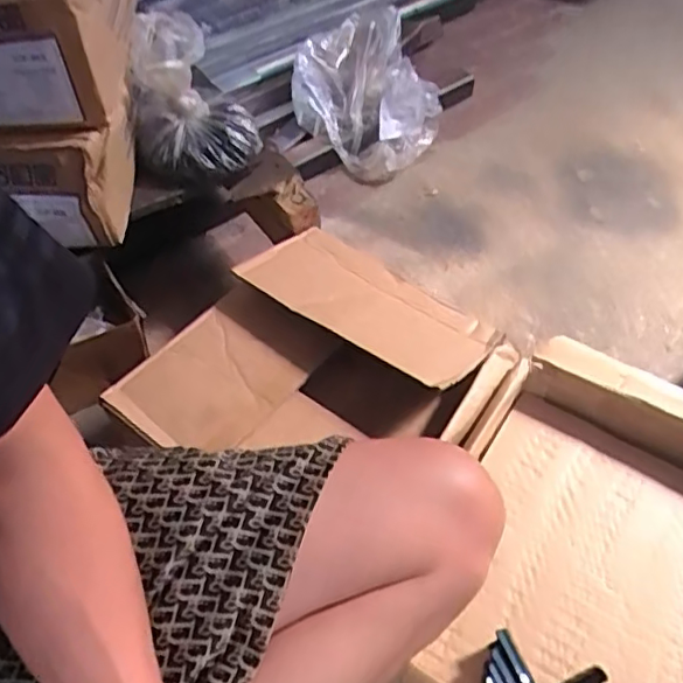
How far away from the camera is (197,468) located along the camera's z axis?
471 mm

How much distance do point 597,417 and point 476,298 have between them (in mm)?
280

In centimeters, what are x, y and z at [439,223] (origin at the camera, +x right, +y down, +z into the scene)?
(13.7, -16.5, 94.6)

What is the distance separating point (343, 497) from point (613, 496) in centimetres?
32.0

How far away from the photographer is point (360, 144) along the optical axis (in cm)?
102.0

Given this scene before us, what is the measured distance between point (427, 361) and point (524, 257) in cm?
40.5

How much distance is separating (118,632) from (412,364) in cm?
33.5

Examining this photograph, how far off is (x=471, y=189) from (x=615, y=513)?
565mm

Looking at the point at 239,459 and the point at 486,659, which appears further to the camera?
the point at 486,659

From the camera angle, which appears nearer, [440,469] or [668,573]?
[440,469]

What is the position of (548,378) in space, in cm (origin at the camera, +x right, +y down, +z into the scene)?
(21.0, 3.8, 68.6)

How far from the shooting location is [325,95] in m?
1.021

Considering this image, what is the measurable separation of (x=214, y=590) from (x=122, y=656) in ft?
0.216

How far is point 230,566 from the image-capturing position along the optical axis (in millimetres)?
435

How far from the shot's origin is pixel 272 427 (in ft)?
2.109

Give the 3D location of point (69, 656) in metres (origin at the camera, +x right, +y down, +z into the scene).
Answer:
(-0.151, 0.175, 0.378)

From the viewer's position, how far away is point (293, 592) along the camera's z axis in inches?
17.17

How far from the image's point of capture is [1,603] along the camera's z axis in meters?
0.385

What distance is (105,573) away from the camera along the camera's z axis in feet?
1.293

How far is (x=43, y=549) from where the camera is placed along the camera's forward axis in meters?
0.378

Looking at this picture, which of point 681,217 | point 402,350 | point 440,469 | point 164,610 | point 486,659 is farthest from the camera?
point 681,217

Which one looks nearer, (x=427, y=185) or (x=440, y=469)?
(x=440, y=469)

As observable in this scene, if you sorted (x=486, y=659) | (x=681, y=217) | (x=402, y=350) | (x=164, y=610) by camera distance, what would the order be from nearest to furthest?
1. (x=164, y=610)
2. (x=486, y=659)
3. (x=402, y=350)
4. (x=681, y=217)
